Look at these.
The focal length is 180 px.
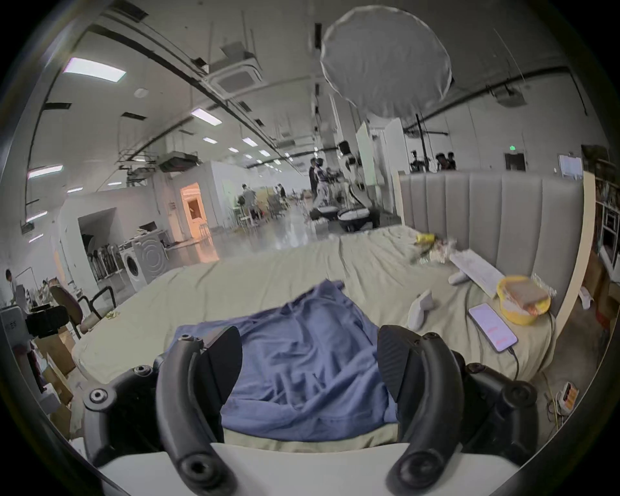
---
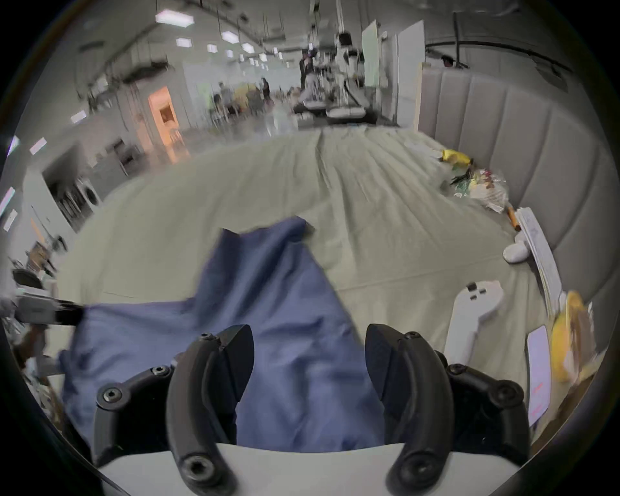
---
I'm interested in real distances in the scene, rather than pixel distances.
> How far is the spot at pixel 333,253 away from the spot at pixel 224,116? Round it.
Roughly 20 ft
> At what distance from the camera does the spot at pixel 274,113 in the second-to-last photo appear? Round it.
Roughly 22 ft
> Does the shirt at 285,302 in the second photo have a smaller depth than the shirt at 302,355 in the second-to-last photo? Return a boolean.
True
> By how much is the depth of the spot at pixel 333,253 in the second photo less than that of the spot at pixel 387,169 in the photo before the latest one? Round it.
10 ft
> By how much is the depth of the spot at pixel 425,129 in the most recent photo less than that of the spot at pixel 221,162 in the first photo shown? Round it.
20 ft
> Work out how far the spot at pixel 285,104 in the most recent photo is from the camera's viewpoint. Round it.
Roughly 15 ft
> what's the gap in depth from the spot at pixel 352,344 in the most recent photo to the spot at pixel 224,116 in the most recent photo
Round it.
Roughly 13 ft
